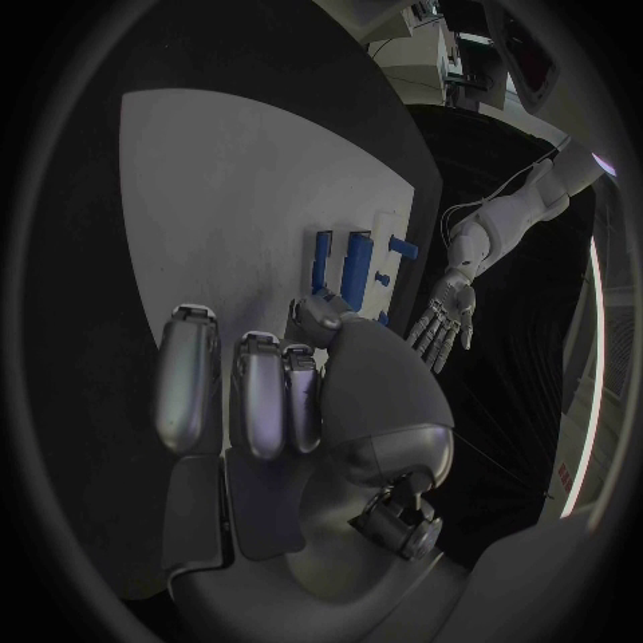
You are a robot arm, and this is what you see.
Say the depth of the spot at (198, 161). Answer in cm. Its depth is about 7.3cm.
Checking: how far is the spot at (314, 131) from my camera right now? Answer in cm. Roughly 11.9cm from the viewpoint.
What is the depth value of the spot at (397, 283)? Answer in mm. 424mm.
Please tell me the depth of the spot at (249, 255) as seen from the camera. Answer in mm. It's 121mm away.
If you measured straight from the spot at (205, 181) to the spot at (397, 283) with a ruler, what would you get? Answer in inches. The distance is about 17.0in.
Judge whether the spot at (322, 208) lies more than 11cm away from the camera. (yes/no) yes
